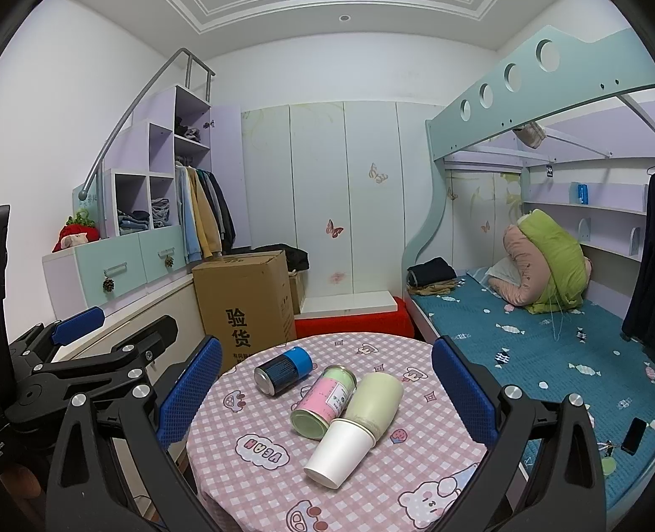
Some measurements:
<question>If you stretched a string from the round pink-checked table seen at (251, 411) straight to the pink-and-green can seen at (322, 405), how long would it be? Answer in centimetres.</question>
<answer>about 15.9 centimetres</answer>
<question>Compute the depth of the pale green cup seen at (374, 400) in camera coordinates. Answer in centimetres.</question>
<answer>about 33.9 centimetres</answer>
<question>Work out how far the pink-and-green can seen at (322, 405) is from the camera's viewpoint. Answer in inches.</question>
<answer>about 13.7 inches</answer>
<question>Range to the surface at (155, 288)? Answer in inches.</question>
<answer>about 40.2 inches</answer>
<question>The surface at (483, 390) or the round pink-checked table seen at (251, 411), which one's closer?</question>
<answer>the surface at (483, 390)</answer>
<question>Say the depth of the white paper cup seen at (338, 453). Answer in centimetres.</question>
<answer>about 26.3 centimetres</answer>
